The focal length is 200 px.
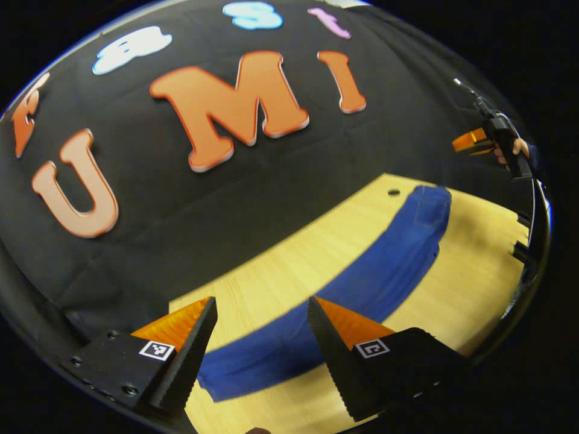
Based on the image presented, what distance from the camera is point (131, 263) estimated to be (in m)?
0.407

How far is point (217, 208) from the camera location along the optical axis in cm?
49.4

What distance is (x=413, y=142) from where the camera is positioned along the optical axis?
65.4 cm

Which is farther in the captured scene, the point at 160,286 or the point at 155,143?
the point at 160,286

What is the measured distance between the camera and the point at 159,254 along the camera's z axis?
1.477 ft

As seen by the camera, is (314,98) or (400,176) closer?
(314,98)

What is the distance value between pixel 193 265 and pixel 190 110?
500mm

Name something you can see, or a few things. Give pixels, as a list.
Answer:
- wooden table [459,284]
- blue jeans [357,284]

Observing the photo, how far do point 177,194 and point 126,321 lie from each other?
62.9 cm

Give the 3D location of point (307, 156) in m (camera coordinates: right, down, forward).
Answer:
(0.060, -0.212, 0.571)

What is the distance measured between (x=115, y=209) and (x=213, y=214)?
0.272 metres

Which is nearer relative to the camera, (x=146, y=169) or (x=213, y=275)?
(x=146, y=169)

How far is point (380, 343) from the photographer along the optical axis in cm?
6.8

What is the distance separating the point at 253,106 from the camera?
41.8 centimetres

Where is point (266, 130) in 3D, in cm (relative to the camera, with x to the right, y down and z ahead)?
(-5.2, -26.3, 46.7)

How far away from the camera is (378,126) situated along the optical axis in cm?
57.3

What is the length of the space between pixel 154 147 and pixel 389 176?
2.688 feet

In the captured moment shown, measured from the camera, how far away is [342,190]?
2.327 feet
